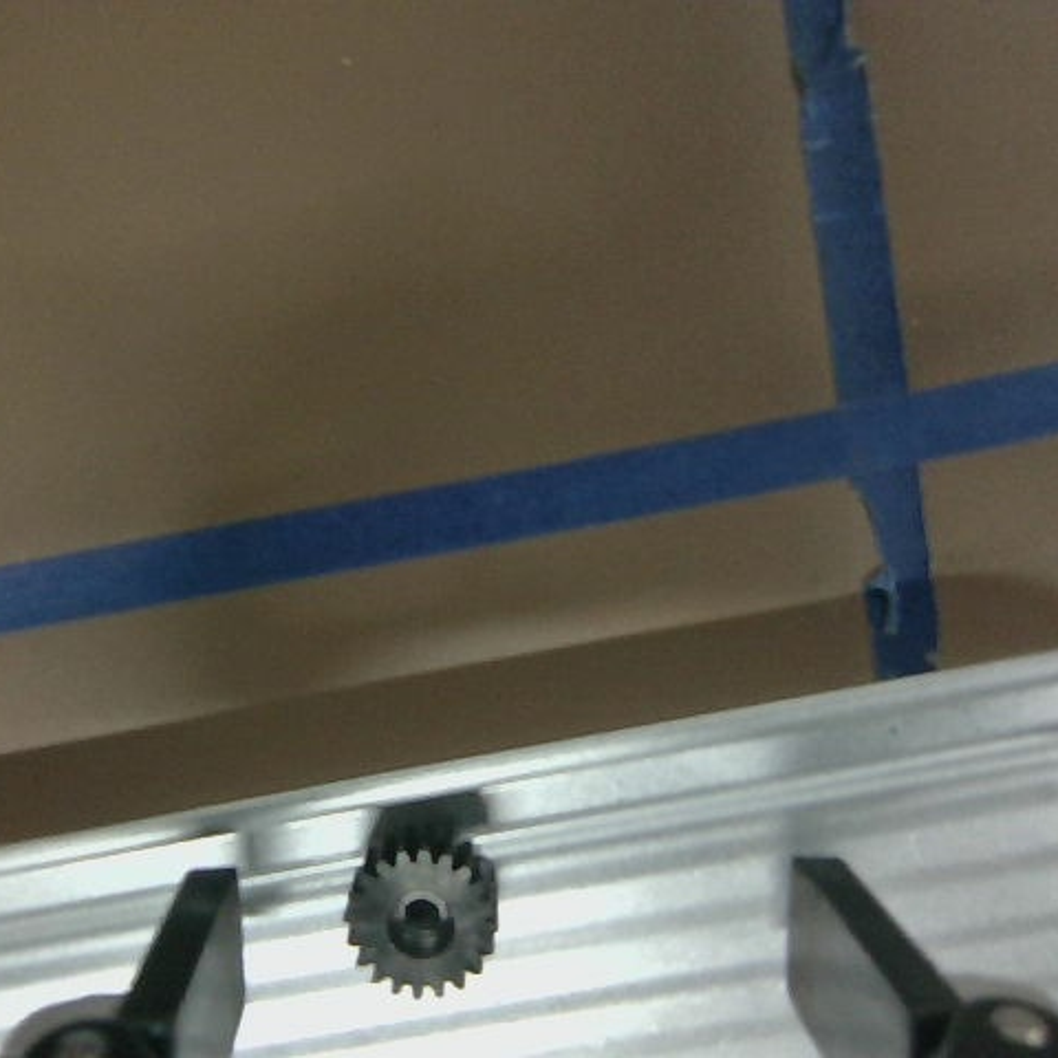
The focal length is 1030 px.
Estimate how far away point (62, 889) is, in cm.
15.5
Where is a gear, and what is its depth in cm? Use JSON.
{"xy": [422, 909], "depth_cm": 14.6}
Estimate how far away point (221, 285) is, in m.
0.146
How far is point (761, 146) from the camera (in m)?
0.142
